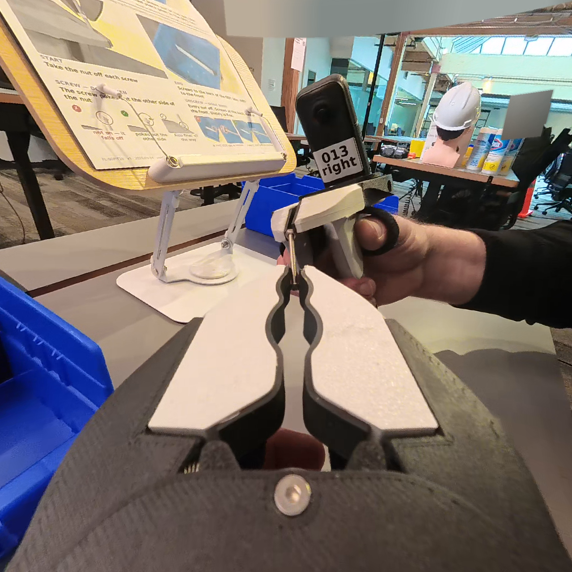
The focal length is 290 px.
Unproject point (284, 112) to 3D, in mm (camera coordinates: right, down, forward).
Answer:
(-18, -2240, 3822)

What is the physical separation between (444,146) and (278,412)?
1927mm

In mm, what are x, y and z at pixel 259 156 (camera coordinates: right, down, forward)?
(-33, -168, 382)

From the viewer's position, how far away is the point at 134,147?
0.286m

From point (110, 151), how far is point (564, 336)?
2458 millimetres

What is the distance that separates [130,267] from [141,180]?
22.3 cm

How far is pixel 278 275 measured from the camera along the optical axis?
0.384 ft

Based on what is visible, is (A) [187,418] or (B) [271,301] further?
(B) [271,301]

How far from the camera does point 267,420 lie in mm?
70

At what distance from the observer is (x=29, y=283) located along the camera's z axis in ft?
1.307

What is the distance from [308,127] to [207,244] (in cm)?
36.2

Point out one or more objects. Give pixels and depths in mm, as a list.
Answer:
- grey table (105, 305): 372 mm

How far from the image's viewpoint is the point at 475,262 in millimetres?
292

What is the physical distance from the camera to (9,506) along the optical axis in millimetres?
145

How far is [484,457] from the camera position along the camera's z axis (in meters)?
0.056

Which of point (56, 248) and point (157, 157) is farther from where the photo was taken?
point (56, 248)

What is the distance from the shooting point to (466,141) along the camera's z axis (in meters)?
1.602
